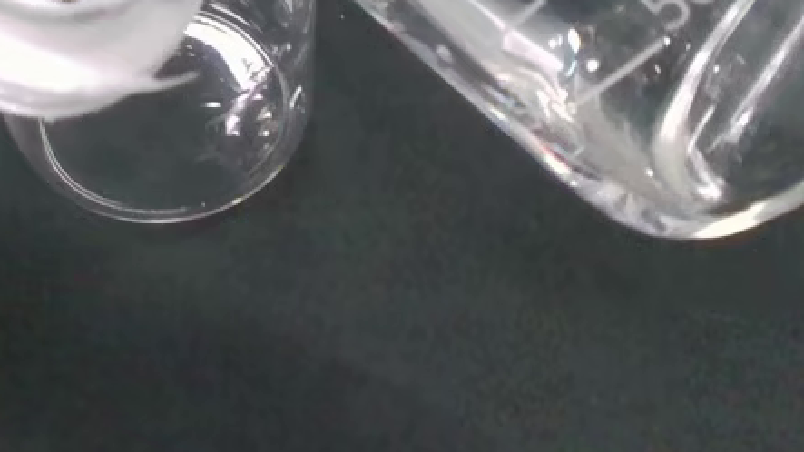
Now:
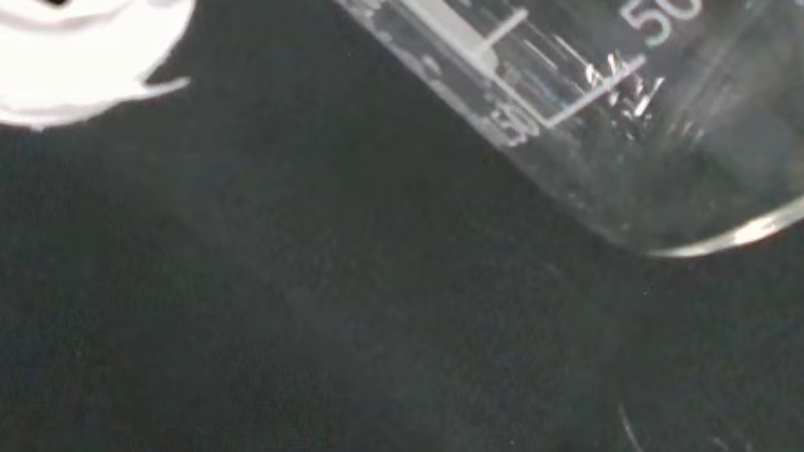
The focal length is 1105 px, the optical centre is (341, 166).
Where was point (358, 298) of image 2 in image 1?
[568, 411]
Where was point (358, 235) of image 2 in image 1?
[551, 341]
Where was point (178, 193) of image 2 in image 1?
[342, 333]
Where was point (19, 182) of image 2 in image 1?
[177, 352]
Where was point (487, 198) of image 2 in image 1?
[695, 275]
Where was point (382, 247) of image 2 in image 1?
[582, 350]
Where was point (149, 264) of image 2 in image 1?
[324, 411]
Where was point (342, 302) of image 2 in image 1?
[549, 418]
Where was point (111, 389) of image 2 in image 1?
out of view
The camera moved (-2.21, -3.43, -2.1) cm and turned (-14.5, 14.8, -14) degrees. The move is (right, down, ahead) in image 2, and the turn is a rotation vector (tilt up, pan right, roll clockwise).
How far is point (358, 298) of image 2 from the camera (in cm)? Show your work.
Same point in image 1: (568, 411)
Lens distortion: small
With the camera's turn undone = (568, 411) rotated by (14.5, -14.8, 14) degrees = (249, 138)
Disparity in y = 138 - 298 = -160 px
Pixels from centre = 138 - 166 = -28 px
Depth = (focal length * move down - pixels from centre * move ahead) / disparity = (1105 * (-3.43) - (-28) * (-2.1)) / (-160) = (-3790.15 - 58.8) / (-160) = -3848.95 / (-160) = 24.1 cm
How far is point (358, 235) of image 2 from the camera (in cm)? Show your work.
Same point in image 1: (551, 341)
Lens distortion: small
With the camera's turn undone = (551, 341) rotated by (14.5, -14.8, 14) degrees = (250, 70)
Disparity in y = 70 - 235 = -165 px
Pixels from centre = 70 - 166 = -96 px
Depth = (focal length * move down - pixels from centre * move ahead) / disparity = (1105 * (-3.43) - (-96) * (-2.1)) / (-165) = (-3790.15 - 201.6) / (-165) = -3991.75 / (-165) = 24.2 cm
